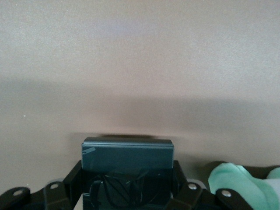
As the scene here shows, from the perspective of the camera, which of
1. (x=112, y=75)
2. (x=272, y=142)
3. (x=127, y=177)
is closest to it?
(x=127, y=177)

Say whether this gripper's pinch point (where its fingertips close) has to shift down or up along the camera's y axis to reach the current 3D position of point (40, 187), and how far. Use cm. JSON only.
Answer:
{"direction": "down", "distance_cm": 2.2}

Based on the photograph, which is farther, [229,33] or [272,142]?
[272,142]

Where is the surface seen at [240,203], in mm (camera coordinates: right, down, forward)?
(55, 54, 93)

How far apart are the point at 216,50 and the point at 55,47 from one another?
143 millimetres

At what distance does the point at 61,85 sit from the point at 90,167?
7.6 centimetres

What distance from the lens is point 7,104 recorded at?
151 mm

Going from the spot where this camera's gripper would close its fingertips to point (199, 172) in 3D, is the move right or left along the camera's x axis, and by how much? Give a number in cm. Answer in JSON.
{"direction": "right", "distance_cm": 7.1}

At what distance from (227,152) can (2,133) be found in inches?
8.60

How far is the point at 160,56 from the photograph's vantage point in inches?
5.95

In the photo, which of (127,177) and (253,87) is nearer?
(127,177)

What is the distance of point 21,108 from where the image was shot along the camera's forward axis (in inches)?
6.00

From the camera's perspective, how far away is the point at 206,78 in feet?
0.52

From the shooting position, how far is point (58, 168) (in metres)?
0.17

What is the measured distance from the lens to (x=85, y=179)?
133mm

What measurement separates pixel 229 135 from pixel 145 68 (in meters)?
0.11

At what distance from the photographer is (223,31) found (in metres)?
0.15

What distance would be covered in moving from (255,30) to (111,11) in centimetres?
12.9

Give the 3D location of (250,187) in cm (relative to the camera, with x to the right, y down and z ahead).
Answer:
(9.4, 7.0, 14.4)

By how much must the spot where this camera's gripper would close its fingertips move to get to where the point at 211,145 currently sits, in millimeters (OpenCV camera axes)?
(82, -19, 6)

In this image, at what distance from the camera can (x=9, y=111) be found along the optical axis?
15.2cm

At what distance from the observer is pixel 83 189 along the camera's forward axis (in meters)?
0.13

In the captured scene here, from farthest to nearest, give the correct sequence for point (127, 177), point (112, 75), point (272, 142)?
point (272, 142)
point (112, 75)
point (127, 177)

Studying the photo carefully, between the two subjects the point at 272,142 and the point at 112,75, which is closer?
the point at 112,75

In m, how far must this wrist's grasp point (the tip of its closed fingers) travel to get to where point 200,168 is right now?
0.07

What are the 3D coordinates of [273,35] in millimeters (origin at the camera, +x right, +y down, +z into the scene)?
(121, -64, 153)

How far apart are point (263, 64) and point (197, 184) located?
12.9 cm
